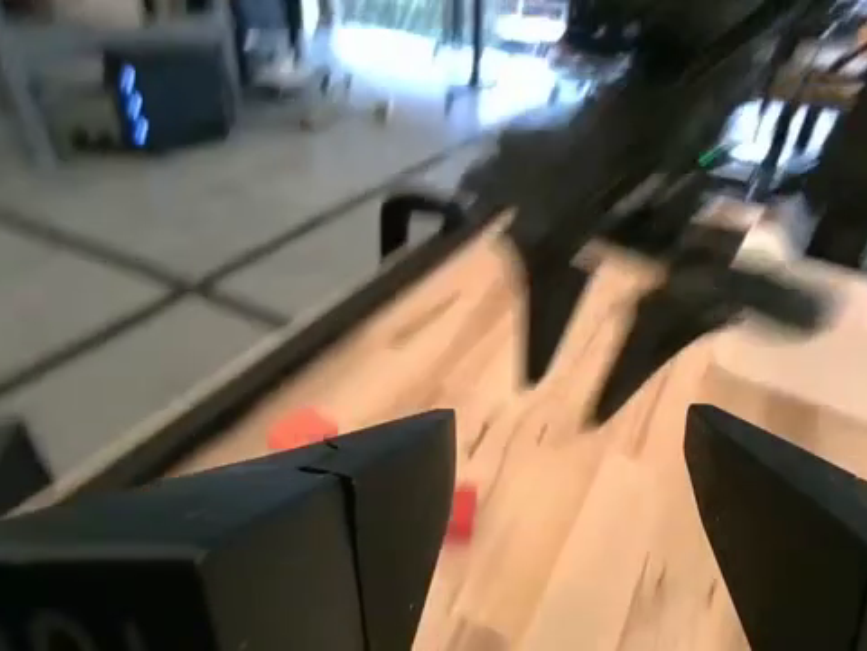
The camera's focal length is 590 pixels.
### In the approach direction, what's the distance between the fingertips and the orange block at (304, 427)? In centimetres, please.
21.5 cm.

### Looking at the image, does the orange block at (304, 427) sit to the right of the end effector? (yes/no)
No.

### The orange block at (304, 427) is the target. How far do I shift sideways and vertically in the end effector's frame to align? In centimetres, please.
Left: 14.0 cm; down: 12.0 cm.

